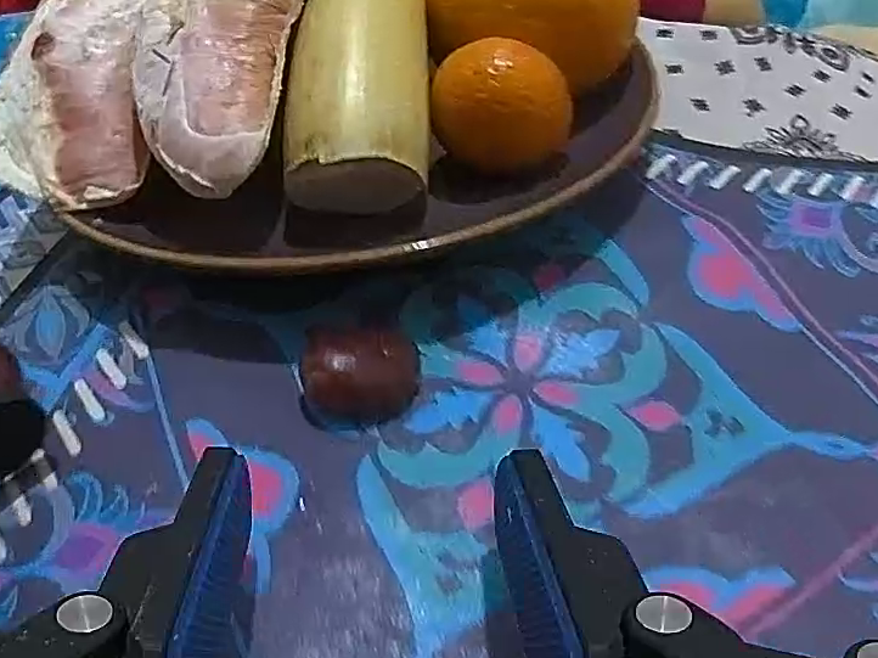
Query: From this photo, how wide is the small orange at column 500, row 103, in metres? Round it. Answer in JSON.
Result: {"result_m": 0.04}
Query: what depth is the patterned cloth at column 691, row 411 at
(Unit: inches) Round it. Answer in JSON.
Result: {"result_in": 6}
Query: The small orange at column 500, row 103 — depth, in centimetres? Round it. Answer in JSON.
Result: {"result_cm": 18}
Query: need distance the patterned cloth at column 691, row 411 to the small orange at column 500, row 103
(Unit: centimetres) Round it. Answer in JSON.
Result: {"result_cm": 9}
